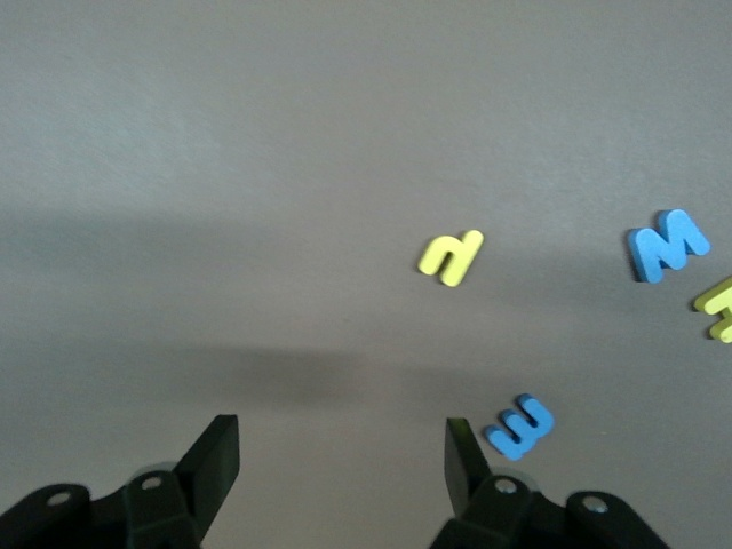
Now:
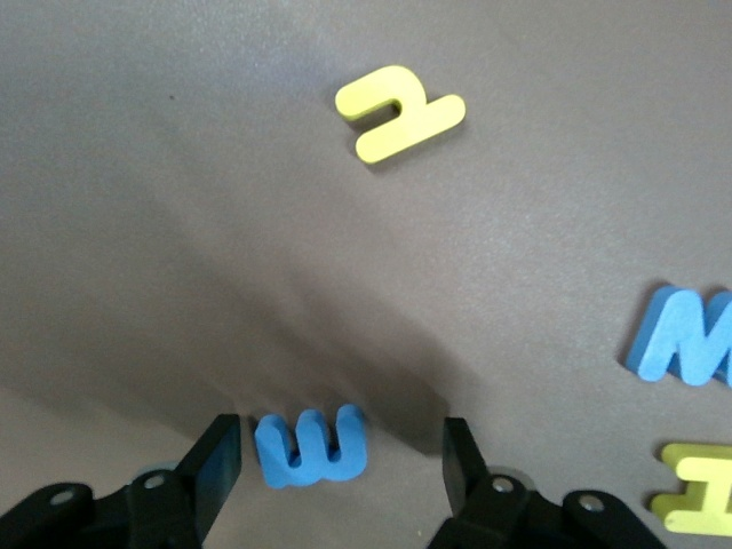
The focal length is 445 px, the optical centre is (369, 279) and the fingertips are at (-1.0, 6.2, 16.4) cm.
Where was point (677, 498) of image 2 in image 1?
[721, 323]
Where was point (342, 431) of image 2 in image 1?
[530, 410]
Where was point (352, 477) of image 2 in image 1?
[550, 430]
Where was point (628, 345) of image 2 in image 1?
[634, 270]
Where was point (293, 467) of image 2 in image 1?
[518, 442]
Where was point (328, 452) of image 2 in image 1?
[530, 424]
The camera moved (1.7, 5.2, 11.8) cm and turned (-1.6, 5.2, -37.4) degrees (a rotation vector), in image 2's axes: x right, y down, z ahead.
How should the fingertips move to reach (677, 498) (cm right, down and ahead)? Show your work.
Same point in image 1: (721, 323)
Lens distortion: small
Corrected for the turn = (721, 323) rotated by (1.6, -5.2, 37.4) degrees = (573, 488)
Shift in x = 573 − 677 = -104 px
Pixels from centre = 573 − 369 = 204 px
Depth = (focal length × move right − pixels from centre × move ahead) ÷ shift = (445 × 1.7 − 204 × 11.8) ÷ (-104) = (756.5 − 2407.2) ÷ (-104) = -1650.7 ÷ (-104) = 15.9 cm
Right of the camera = (x − centre x) × depth ÷ focal length = (677 − 369) × 15.9 ÷ 445 = 11.0 cm
Down from the camera = (y − centre y) × depth ÷ focal length = (498 − 279) × 15.9 ÷ 445 = 7.8 cm
From the fingertips = (right, down, depth) − fingertips = (11.0, 7.8, 15.9) − (-1.0, 6.2, 16.4) = (12.0, 1.6, -0.5) cm
Would the fingertips close on that exact spot? no
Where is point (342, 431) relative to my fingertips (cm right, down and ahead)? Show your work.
Same point in image 1: (530, 410)
Lens distortion: small
Corrected for the turn = (530, 410) rotated by (1.6, -5.2, 37.4) degrees = (383, 451)
Shift in x = 383 − 342 = 41 px
Pixels from centre = 383 − 369 = 14 px
Depth = (focal length × move right − pixels from centre × move ahead) ÷ shift = (445 × 1.7 − 14 × 11.8) ÷ 41 = (756.5 − 165.2) ÷ 41 = 591.3 ÷ 41 = 14.4 cm
Right of the camera = (x − centre x) × depth ÷ focal length = (342 − 369) × 14.4 ÷ 445 = -0.9 cm
Down from the camera = (y − centre y) × depth ÷ focal length = (431 − 279) × 14.4 ÷ 445 = 4.9 cm
From the fingertips = (right, down, depth) − fingertips = (-0.9, 4.9, 14.4) − (-1.0, 6.2, 16.4) = (0.1, -1.3, -2.0) cm
Would the fingertips close on that exact spot? maybe
